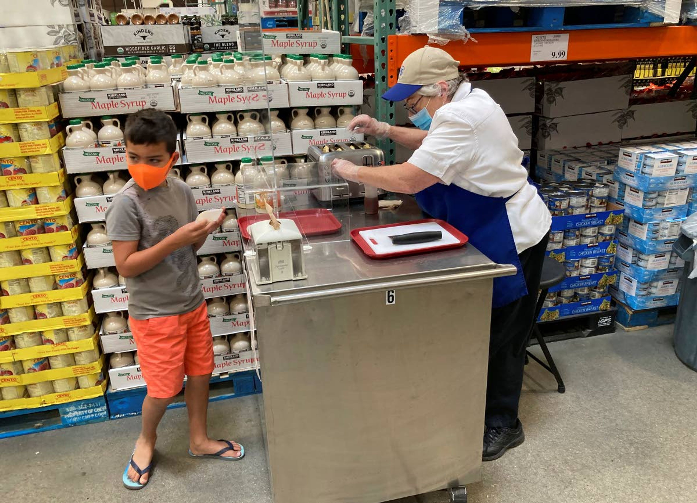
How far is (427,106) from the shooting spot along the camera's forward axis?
212 cm

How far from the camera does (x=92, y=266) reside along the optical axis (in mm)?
2529

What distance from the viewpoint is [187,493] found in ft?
7.44

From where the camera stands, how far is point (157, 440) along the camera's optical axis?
8.50 feet

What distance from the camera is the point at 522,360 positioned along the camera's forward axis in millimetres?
2387

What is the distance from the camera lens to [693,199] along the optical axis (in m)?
3.13

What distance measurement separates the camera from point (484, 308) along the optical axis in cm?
187

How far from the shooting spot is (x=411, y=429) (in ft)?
6.40

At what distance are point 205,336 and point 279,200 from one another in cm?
75

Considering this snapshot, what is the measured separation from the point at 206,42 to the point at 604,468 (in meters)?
3.33

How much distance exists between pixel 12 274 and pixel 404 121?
2216 mm

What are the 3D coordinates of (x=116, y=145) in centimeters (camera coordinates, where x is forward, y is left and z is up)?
(241, 101, 46)

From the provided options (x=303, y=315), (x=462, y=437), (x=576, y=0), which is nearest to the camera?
(x=303, y=315)

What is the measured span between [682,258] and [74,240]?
3.01 meters

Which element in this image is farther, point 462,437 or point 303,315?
point 462,437

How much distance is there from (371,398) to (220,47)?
2729 millimetres

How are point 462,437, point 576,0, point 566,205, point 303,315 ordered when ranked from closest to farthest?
point 303,315 → point 462,437 → point 576,0 → point 566,205

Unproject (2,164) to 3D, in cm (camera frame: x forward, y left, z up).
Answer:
(231, 144, 36)

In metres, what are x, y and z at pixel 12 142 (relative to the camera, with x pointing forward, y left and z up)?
(2.28, 1.39, 0.45)

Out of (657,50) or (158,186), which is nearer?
(158,186)

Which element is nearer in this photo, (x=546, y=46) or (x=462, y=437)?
(x=462, y=437)

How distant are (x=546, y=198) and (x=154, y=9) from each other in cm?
370

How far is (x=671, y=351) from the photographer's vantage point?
317cm
